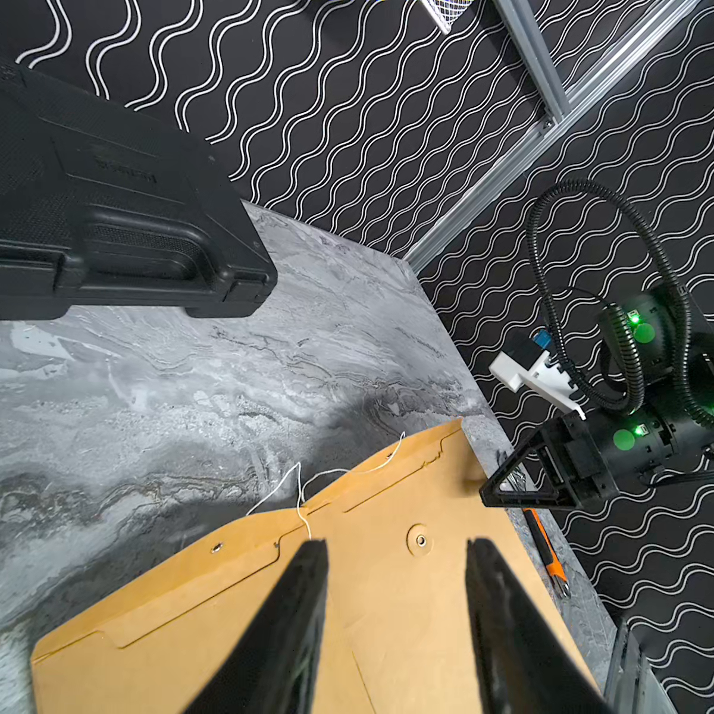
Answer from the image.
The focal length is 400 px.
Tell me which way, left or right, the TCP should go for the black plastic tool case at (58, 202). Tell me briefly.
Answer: The answer is left.
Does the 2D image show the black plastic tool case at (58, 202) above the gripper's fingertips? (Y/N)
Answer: Y.
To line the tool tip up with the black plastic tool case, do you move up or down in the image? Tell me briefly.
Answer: In the picture, up.
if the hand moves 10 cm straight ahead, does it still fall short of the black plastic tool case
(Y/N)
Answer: Y
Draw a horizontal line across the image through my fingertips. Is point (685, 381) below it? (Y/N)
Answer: N.
